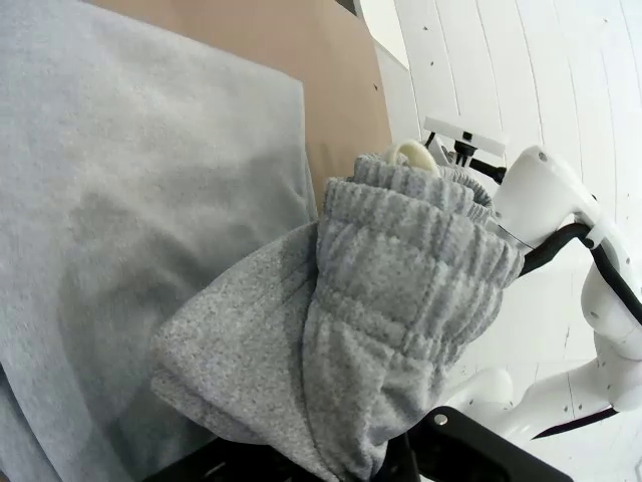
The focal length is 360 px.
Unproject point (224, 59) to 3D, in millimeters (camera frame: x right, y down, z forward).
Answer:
(-68, -132, 228)

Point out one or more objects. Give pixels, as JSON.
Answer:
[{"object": "ribbed elastic waistband", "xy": [401, 272]}]

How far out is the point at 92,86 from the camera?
0.444 feet

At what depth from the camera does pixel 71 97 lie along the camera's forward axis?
125 millimetres

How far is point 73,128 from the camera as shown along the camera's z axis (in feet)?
0.419

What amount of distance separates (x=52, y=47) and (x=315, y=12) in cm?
36.5

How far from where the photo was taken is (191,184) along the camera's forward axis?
0.651 feet

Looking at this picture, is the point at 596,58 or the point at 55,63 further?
the point at 596,58

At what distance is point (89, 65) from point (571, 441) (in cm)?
266.4

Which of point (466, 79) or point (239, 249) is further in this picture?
point (466, 79)

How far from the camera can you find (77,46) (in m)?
0.124

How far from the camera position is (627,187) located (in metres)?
1.254

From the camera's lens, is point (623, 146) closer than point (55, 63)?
No

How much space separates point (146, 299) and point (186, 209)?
0.057 metres

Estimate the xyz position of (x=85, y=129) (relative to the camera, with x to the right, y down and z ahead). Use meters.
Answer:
(-0.106, -0.053, 0.134)

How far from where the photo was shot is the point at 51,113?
4.59 inches

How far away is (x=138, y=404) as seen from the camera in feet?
0.493

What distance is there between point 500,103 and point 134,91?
1597 mm
